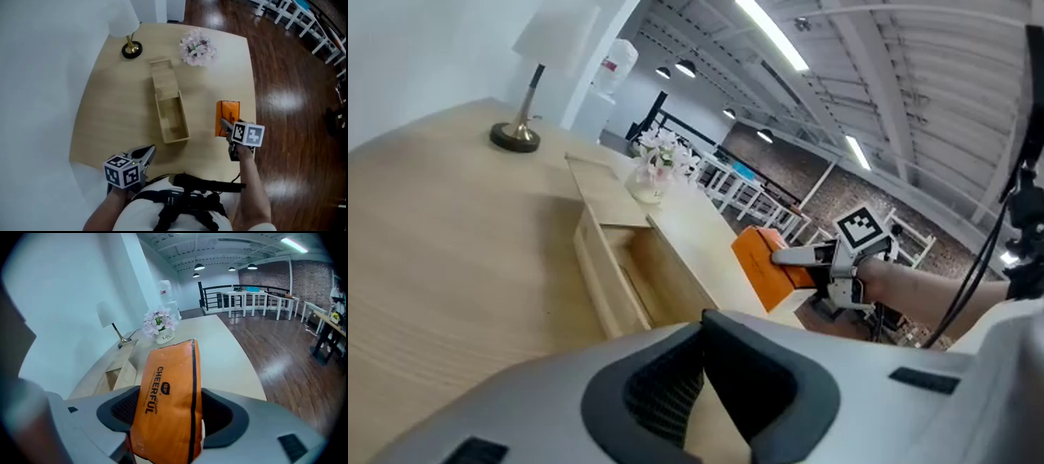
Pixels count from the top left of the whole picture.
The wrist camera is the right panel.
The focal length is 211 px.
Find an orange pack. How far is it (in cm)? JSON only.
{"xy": [758, 264], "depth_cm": 36.0}
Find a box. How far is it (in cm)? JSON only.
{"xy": [616, 274], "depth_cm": 21.3}
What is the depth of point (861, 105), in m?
2.78
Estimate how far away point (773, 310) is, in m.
0.32
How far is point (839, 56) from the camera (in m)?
2.14
